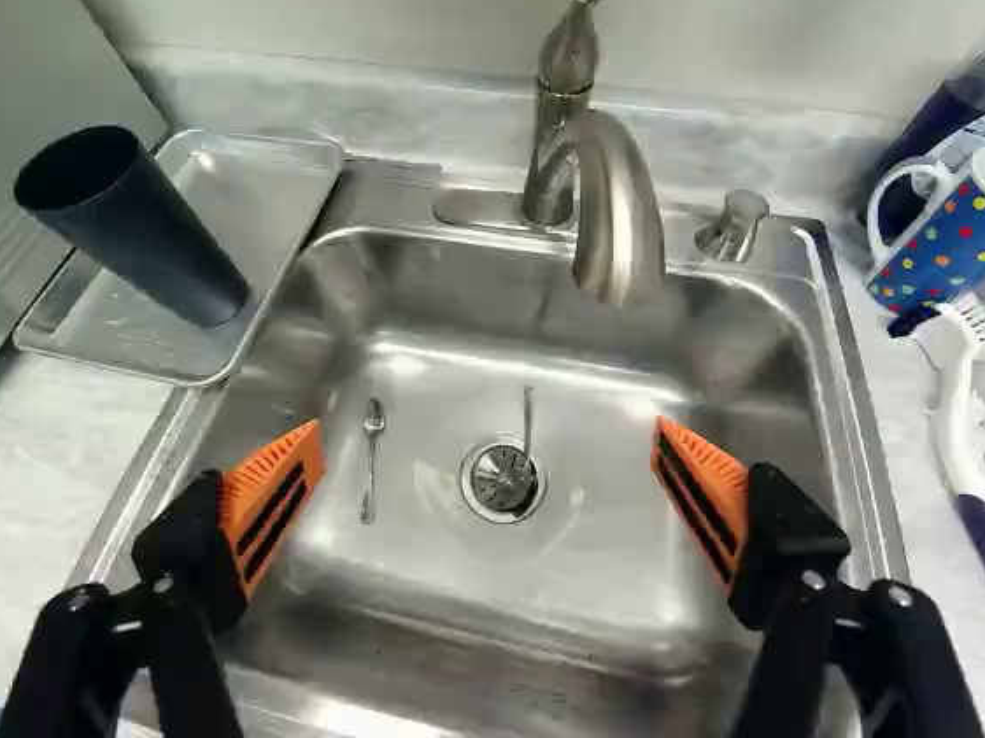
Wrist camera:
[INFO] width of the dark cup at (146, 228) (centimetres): 8
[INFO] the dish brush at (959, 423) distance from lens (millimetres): 337
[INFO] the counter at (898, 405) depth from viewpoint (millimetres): 369
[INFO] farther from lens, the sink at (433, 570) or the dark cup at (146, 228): sink
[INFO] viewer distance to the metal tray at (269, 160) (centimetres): 53
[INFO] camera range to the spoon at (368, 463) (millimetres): 560
